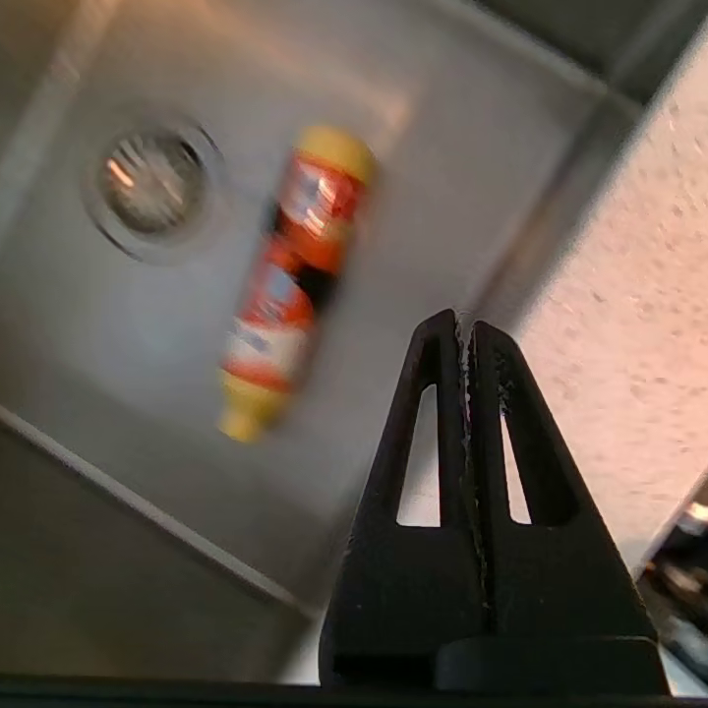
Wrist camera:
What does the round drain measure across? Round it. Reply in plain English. 9 centimetres wide.
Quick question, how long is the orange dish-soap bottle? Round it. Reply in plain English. Maybe 23 centimetres.
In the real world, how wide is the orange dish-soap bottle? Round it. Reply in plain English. It's about 6 centimetres across.
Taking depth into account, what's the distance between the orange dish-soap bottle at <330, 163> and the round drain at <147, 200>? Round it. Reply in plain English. Straight line: 16 centimetres.
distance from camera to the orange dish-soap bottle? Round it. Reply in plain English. Its depth is about 43 centimetres.
